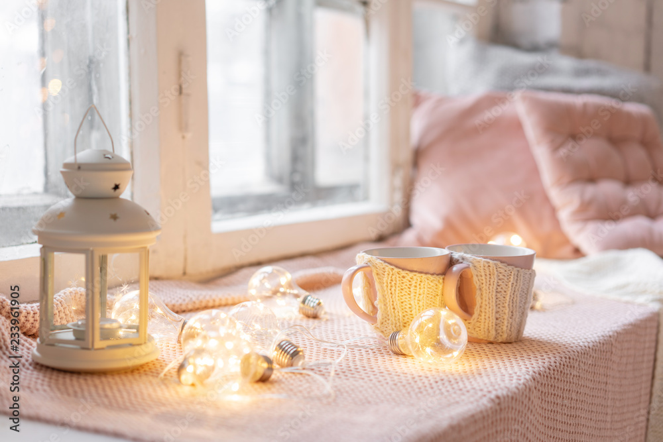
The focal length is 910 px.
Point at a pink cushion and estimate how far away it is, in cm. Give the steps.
Position in the image: (478, 177)
Edges: (418, 93), (542, 256)
Size in the image = √((542 - 418)² + (256 - 93)²) = 205 px
Real size ≈ 32.9 cm
Distance = focal length × real size / size in the image = 910 × 32.9 / 205 = 146.0 cm
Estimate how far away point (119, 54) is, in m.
1.112
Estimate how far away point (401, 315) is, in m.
0.914
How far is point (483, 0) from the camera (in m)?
1.801
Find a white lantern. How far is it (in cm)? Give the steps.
Position in the image: (96, 242)
Edges: (92, 371), (96, 109)
Size in the image = √((96 - 92)² + (371 - 109)²) = 262 px
Real size ≈ 24.4 cm
Distance = focal length × real size / size in the image = 910 × 24.4 / 262 = 84.7 cm
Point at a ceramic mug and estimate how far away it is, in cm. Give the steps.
Position in the image: (400, 262)
Edges: (343, 293), (447, 250)
Size in the image = √((447 - 343)² + (293 - 250)²) = 113 px
Real size ≈ 11.4 cm
Distance = focal length × real size / size in the image = 910 × 11.4 / 113 = 91.8 cm
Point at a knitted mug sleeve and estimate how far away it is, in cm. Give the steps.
Position in the image: (498, 298)
Edges: (488, 259), (508, 341)
Size in the image = √((508 - 488)² + (341 - 259)²) = 84 px
Real size ≈ 8.6 cm
Distance = focal length × real size / size in the image = 910 × 8.6 / 84 = 93.2 cm
